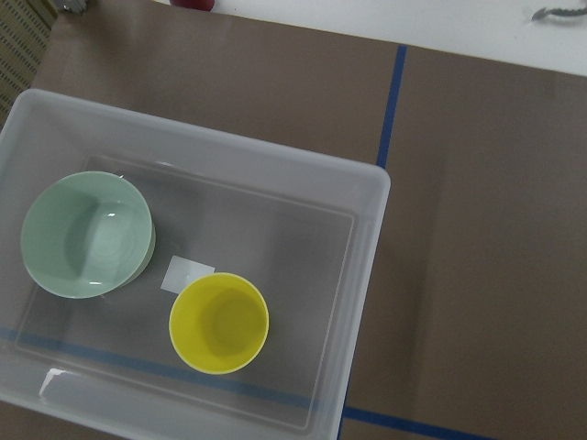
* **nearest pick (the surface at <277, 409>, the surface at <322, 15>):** The surface at <277, 409>.
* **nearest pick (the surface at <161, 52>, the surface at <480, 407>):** The surface at <480, 407>.
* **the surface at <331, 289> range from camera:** 41.5 cm.
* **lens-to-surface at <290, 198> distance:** 43.9 cm.
